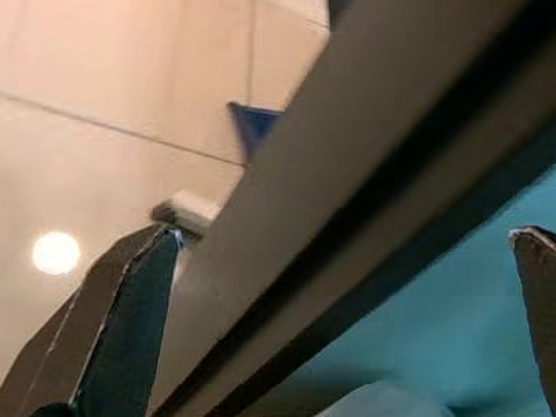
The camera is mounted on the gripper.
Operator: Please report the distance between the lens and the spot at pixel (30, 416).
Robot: ~7.0 centimeters
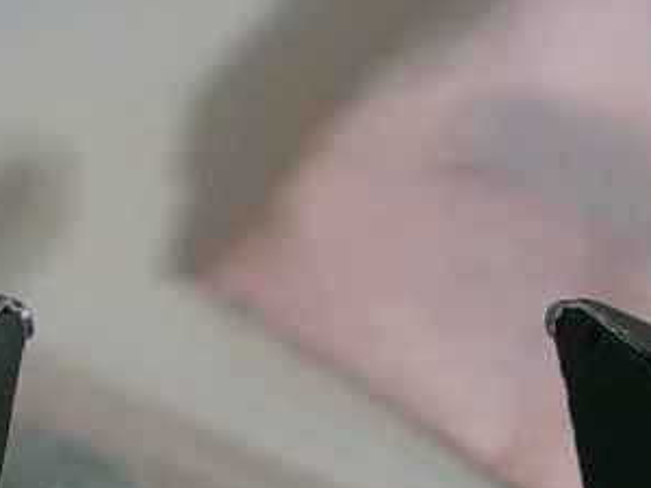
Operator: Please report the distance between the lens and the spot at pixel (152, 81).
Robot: ~25.3 centimeters
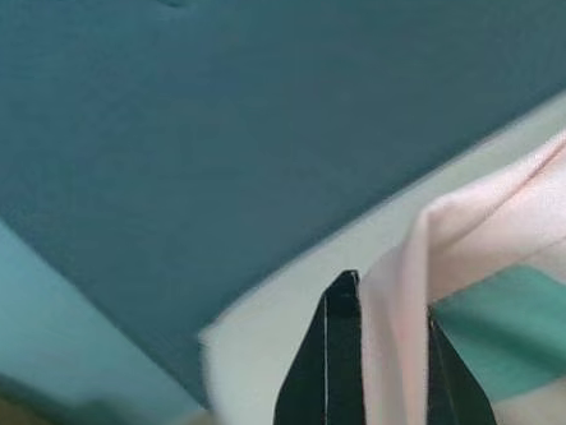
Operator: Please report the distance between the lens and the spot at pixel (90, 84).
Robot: ~43.9 centimeters
